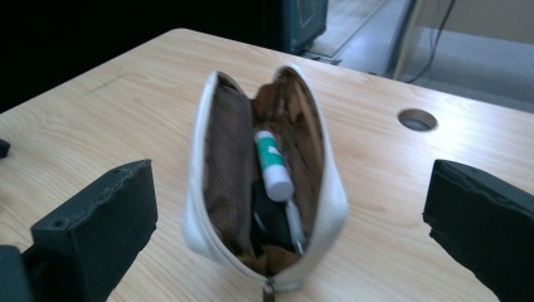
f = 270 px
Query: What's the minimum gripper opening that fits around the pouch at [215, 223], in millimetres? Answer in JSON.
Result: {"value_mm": 104}
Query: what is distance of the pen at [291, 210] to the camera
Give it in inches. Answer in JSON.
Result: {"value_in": 9.6}
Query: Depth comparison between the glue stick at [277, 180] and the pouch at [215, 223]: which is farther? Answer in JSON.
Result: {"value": "glue stick"}
